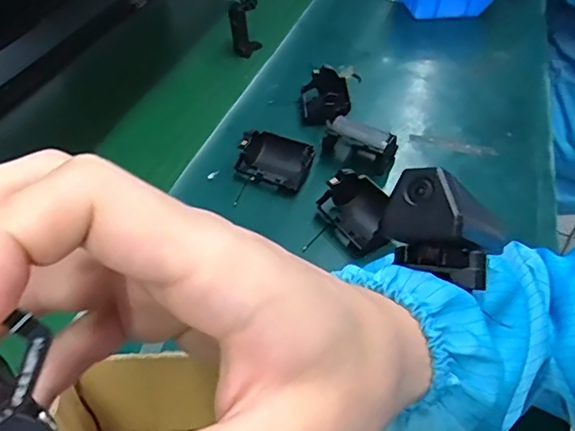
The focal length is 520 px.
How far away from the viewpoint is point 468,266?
0.710 ft

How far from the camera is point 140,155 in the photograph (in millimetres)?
633

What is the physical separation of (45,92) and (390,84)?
0.59 metres

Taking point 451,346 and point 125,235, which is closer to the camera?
point 125,235

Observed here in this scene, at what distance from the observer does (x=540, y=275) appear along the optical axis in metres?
0.31

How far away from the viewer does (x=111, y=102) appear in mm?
980

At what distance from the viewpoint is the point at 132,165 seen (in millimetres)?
627

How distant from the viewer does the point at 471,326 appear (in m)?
0.20

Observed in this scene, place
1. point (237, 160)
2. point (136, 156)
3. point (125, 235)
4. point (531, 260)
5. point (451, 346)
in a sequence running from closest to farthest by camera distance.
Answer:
point (125, 235) → point (451, 346) → point (531, 260) → point (237, 160) → point (136, 156)

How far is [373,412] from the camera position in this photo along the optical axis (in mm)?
139

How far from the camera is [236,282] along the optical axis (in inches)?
4.55

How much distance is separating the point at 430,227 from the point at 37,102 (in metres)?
0.84

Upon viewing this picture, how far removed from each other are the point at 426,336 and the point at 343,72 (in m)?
0.55

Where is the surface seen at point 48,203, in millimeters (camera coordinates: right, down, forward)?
(-48, -2, 101)

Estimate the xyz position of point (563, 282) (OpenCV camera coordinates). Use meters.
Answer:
(0.150, 0.037, 0.301)

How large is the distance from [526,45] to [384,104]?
0.29m

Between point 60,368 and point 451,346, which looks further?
point 451,346

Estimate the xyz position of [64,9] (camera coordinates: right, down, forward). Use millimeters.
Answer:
(-406, -376, 917)

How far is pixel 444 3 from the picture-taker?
80.2cm

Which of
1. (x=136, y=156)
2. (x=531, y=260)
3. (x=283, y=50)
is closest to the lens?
(x=531, y=260)

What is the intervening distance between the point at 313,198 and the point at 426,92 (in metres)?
0.23

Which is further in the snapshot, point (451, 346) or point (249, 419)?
point (451, 346)

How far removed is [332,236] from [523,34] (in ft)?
1.56
